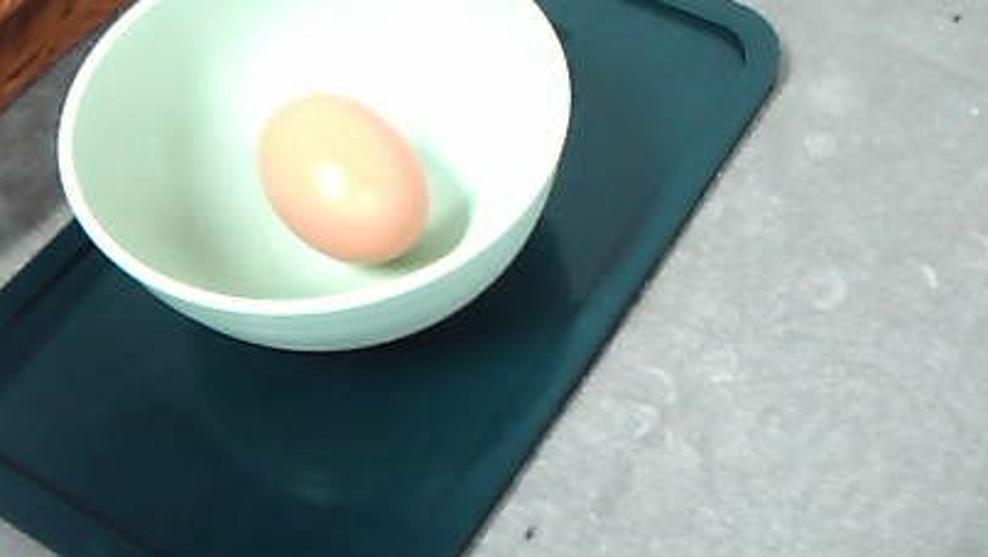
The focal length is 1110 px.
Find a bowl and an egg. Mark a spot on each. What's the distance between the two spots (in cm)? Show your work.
Bowl: at (403, 23), depth: about 33.1 cm
Egg: at (342, 175), depth: about 31.0 cm
Gap in the image plane: about 5.1 cm
Depth gap = 33.1 - 31.0 = 2.1 cm
Total distance = sqrt(gap in the image plane^2 + depth gap^2) = sqrt(5.1^2 + 2.1^2) = 5.5 cm
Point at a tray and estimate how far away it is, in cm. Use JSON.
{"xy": [283, 501], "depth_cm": 30.0}
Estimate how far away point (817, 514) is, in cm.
29.9
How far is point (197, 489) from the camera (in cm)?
30.2
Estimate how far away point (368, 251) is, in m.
0.31
